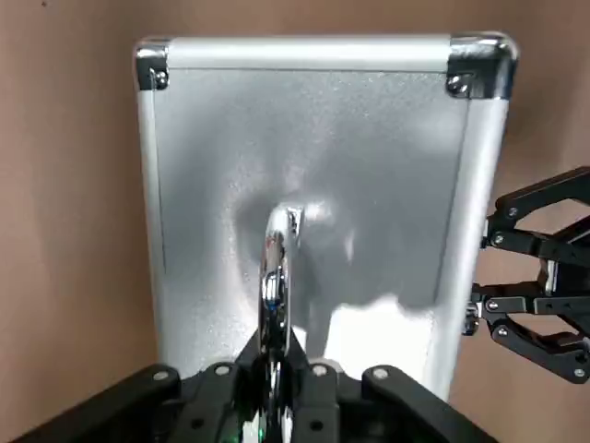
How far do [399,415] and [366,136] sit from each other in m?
0.10

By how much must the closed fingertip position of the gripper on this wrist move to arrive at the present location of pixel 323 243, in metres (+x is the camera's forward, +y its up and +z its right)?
(0.003, 0.043, 0.020)

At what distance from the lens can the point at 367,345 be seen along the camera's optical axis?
176mm

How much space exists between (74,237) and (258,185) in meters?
0.27

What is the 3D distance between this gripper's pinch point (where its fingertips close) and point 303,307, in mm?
22

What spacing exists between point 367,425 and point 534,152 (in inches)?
13.59

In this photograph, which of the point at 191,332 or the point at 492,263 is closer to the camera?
the point at 191,332

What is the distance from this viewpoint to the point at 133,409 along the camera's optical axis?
9.2 centimetres

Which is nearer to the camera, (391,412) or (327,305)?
(391,412)

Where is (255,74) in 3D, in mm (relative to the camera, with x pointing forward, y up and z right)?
(151, 64, -17)

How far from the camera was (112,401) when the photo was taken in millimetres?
94

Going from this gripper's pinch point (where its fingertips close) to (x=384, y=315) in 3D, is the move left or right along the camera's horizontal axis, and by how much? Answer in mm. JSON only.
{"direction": "right", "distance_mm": 48}

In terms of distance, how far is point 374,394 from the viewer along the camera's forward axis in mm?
97

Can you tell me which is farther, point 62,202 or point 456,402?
point 456,402

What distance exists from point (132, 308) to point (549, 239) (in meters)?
0.36

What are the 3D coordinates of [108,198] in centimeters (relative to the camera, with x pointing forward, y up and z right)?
(32.9, 2.6, -17.4)

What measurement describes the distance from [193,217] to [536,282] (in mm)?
213

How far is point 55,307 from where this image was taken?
35.7 centimetres

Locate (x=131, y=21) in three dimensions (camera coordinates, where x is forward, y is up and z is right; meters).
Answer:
(0.289, 0.167, -0.135)

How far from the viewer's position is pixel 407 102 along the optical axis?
0.14m

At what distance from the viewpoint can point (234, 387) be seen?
0.327ft

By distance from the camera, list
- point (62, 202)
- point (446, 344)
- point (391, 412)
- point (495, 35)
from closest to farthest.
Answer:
point (391, 412) → point (495, 35) → point (446, 344) → point (62, 202)

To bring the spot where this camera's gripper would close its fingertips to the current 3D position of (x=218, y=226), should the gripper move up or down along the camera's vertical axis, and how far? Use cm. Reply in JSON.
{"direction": "up", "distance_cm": 5.1}

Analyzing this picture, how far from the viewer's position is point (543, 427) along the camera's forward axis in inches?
17.43

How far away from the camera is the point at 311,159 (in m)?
0.15

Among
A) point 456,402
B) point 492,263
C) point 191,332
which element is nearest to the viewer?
point 191,332

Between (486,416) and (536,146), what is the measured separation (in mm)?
323
